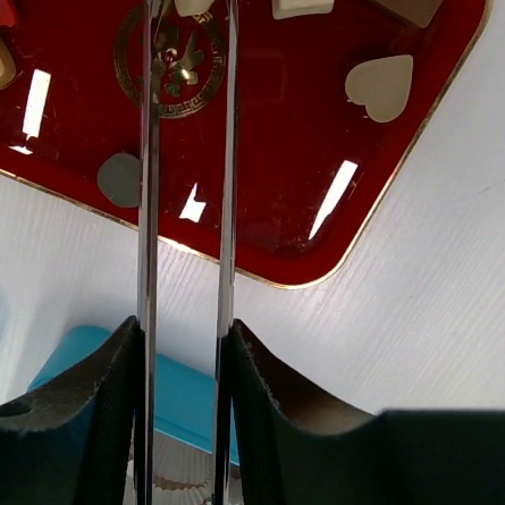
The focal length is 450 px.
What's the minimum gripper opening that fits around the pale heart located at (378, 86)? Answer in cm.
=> 2.8 cm.
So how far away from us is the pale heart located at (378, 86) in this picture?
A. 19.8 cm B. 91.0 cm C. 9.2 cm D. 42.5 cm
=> A
